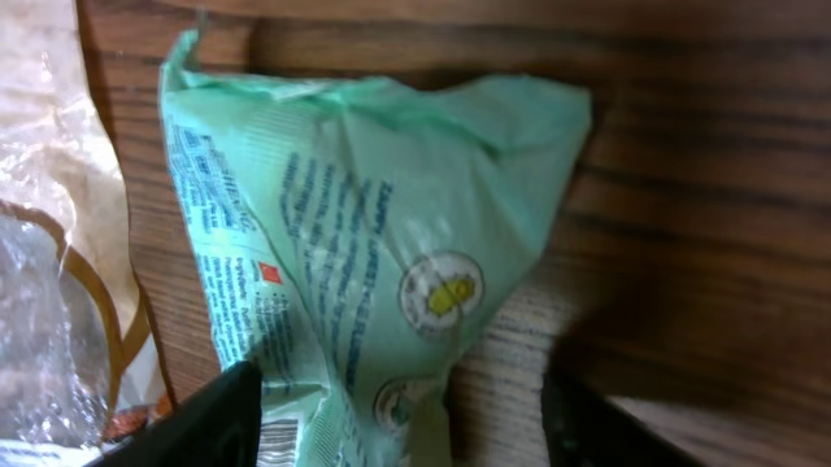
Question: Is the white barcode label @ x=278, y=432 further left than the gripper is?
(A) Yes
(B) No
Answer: A

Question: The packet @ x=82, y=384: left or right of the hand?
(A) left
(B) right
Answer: A

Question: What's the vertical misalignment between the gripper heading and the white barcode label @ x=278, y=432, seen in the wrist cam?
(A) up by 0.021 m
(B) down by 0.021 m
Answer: B

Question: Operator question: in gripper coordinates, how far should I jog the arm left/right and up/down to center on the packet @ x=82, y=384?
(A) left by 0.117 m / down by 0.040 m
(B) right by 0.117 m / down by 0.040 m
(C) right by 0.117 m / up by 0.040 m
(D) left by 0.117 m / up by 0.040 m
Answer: A

